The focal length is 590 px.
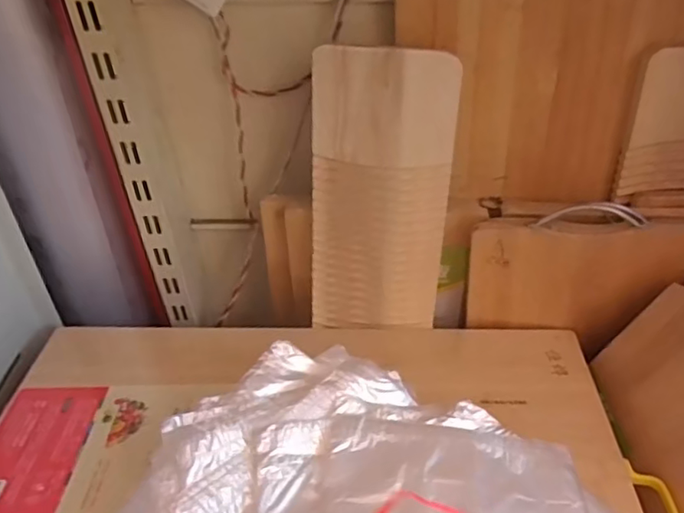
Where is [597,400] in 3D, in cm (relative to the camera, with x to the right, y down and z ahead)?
(28.9, 16.2, 63.5)

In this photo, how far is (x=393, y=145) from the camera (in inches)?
25.78

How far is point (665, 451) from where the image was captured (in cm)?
57.5

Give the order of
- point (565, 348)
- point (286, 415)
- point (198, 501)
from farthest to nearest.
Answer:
point (565, 348) > point (286, 415) > point (198, 501)

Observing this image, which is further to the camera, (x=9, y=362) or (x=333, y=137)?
(x=9, y=362)

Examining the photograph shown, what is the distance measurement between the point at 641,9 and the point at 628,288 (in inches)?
12.45

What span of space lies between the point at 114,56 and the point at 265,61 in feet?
0.526

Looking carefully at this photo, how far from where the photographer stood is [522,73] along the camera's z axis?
668 millimetres

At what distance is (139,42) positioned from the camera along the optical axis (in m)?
0.708

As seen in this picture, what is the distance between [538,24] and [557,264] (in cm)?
27.0

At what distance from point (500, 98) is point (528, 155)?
8.3 centimetres

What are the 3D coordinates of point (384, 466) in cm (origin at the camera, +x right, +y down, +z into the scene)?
(3.8, 18.7, 51.2)

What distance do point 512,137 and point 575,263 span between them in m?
0.172

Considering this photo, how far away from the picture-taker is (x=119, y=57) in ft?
2.139

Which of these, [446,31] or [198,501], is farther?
[446,31]

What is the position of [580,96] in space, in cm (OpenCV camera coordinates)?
(27.9, -18.7, 67.5)

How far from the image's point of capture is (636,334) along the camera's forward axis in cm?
65.4

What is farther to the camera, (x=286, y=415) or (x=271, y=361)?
(x=271, y=361)

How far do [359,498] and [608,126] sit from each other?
0.514 metres

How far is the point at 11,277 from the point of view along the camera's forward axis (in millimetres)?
756

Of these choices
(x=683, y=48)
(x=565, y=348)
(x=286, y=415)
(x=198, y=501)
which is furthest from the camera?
(x=565, y=348)

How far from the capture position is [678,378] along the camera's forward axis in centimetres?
58.6

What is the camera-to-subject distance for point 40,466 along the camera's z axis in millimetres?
605
